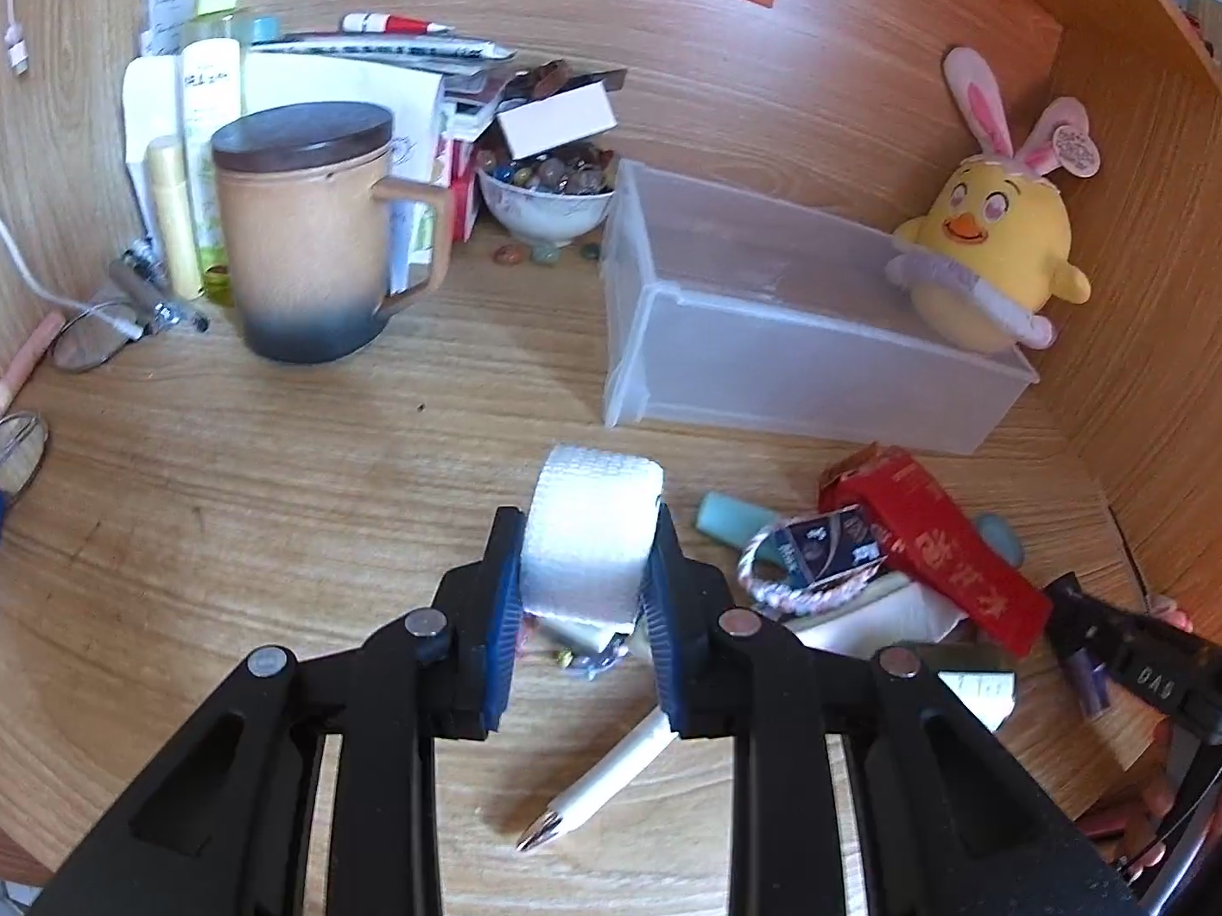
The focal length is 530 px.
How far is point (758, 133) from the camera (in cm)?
39.4
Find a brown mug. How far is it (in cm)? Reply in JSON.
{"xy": [304, 187], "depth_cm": 18.2}
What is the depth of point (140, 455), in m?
0.181
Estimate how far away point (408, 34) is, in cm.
30.7
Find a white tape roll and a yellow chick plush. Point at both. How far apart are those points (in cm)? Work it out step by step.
White tape roll: pixel (592, 522), depth ≈ 10.3 cm
Yellow chick plush: pixel (999, 218), depth ≈ 31.2 cm
Gap in the image plane ≈ 37.0 cm
Depth gap = 31.2 − 10.3 = 20.9 cm
Distance = √(gap in the image plane² + depth gap²) = √(37.0² + 20.9²) = 42.5 cm
